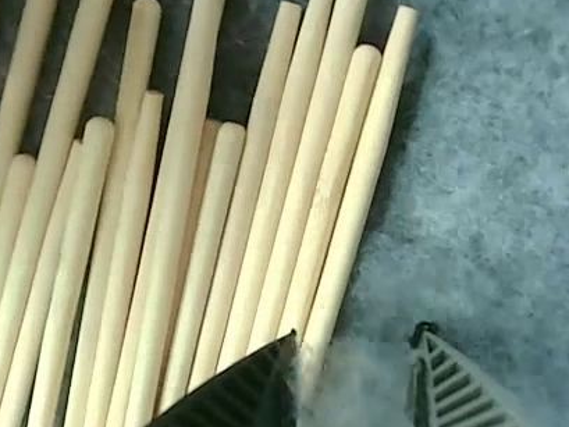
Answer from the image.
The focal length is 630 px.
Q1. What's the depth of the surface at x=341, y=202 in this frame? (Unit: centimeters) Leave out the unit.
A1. 12.5

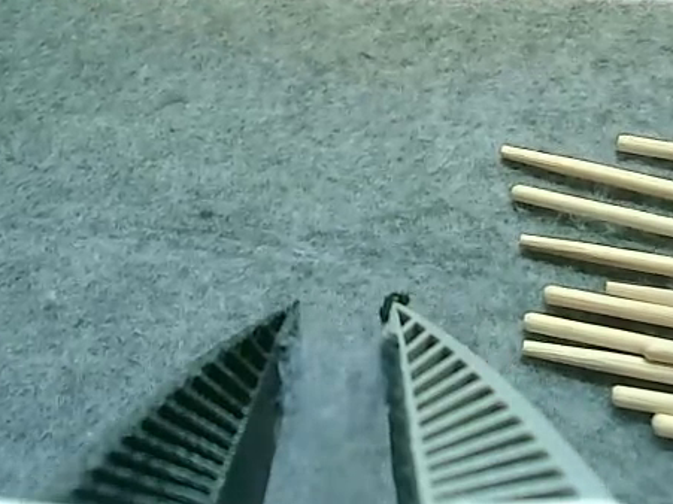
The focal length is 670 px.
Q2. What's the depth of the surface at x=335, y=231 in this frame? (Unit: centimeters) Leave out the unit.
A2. 23.3

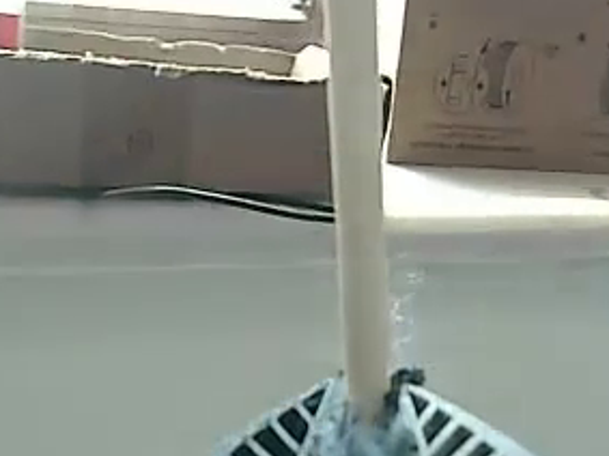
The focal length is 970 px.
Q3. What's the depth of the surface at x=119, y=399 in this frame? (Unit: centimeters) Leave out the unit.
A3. 44.0

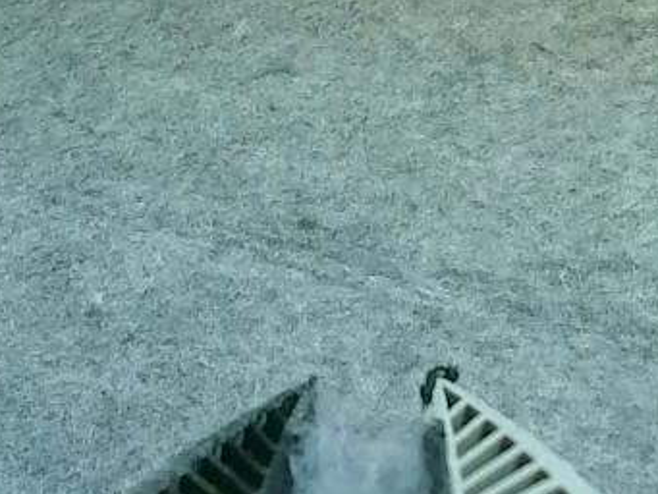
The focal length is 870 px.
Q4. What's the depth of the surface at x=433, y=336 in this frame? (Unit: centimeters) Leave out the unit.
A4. 21.9

